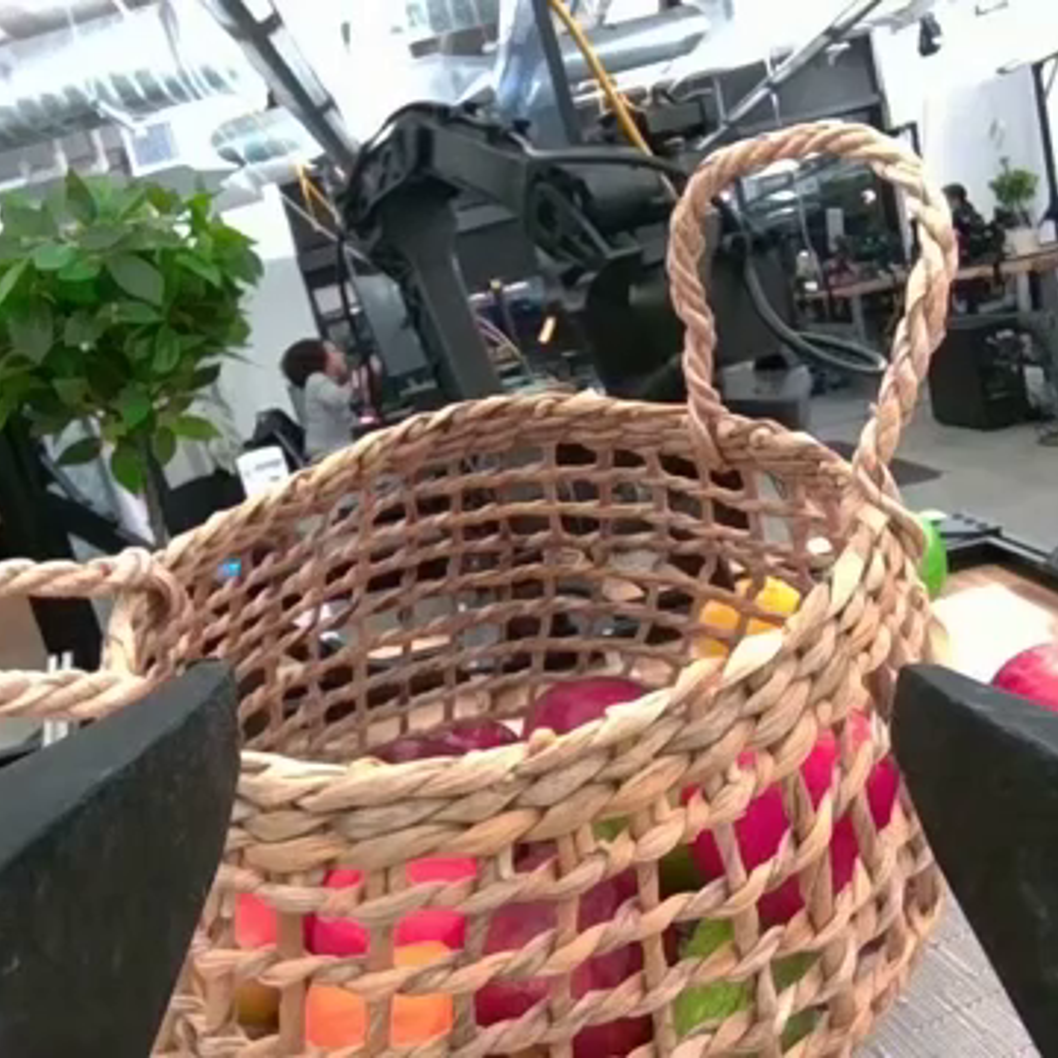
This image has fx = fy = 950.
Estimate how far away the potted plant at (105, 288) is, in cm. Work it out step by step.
Physical size: about 17.7 cm
Endpoints: (27, 425), (163, 187)
Apparent size = sqrt((163 - 27)^2 + (425 - 187)^2) = 274 px
Depth = focal length * physical size / apparent size = 950 * 17.7 / 274 = 61.4 cm
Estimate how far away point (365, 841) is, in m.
0.197
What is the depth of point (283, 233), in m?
5.013
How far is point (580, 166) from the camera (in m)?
0.529
